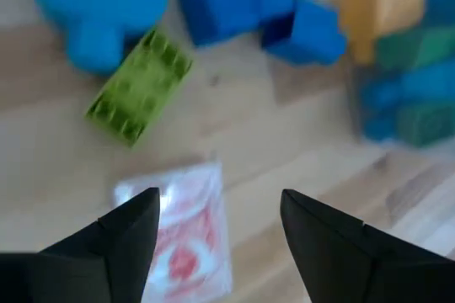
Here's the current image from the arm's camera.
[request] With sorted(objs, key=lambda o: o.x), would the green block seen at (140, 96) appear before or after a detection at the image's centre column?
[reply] before
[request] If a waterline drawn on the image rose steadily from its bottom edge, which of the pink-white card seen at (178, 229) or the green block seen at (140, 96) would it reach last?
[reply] the green block
